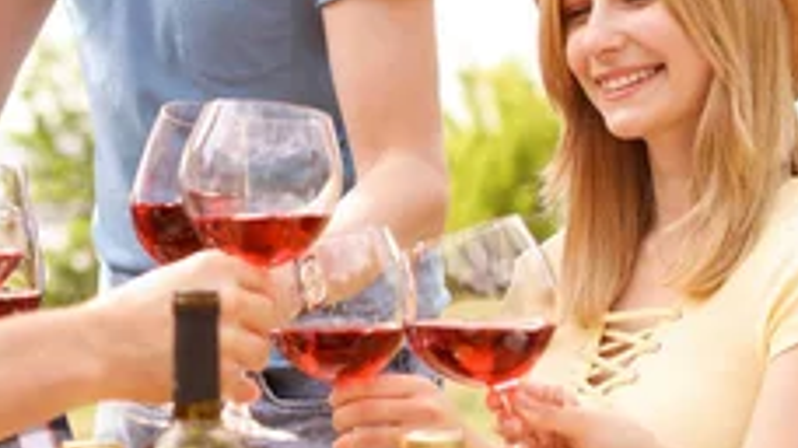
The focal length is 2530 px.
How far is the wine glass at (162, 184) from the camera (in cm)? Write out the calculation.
Opposite edges: (165, 103), (165, 264)
Actual span ~ 16.8 cm
Span in pixels = 264 - 103 = 161 px
Depth = focal length * actual span / span in pixels = 2530 * 16.8 / 161 = 264.0 cm
